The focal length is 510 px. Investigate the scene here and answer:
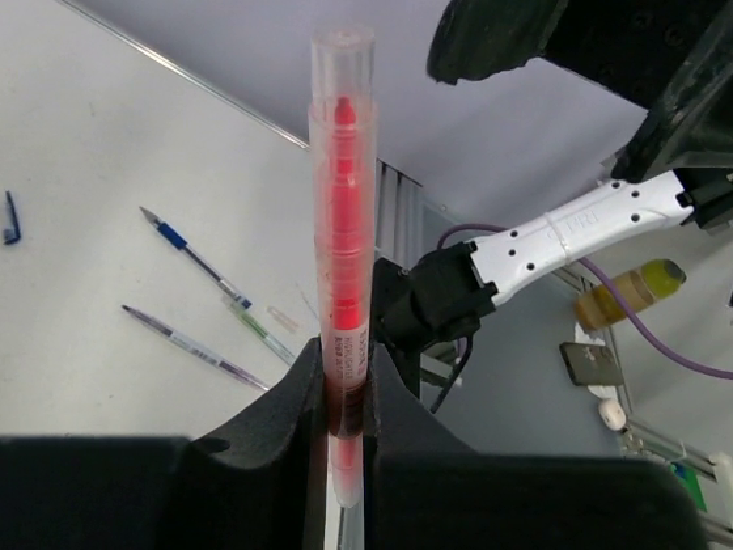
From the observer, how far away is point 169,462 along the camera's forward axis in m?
0.039

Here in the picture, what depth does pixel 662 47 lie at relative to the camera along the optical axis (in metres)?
0.138

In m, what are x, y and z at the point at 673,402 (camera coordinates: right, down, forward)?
(0.837, 0.348, 1.363)

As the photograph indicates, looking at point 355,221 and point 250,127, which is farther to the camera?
point 250,127

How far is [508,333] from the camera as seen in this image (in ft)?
2.519

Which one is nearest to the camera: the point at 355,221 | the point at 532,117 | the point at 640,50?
the point at 355,221

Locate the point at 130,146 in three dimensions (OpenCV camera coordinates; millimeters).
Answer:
(-238, -129, 519)

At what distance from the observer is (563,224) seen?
1.574 feet

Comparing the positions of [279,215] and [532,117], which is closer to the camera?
[279,215]

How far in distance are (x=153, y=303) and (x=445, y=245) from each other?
460mm

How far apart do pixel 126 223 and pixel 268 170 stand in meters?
0.198

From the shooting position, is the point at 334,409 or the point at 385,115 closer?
the point at 334,409

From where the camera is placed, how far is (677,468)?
0.860 m

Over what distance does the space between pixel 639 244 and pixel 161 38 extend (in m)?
0.868

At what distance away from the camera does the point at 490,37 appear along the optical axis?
0.105 metres

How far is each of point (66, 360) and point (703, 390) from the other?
57.81 inches

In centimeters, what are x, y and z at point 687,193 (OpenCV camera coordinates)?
(28.3, -7.2, 44.6)

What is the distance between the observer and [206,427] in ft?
1.390

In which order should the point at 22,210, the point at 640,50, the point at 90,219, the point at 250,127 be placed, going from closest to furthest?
1. the point at 640,50
2. the point at 22,210
3. the point at 90,219
4. the point at 250,127

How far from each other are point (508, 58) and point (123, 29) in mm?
669

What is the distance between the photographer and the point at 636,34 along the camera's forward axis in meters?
0.140

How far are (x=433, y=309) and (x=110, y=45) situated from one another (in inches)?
17.95

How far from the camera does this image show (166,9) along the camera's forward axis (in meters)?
0.620
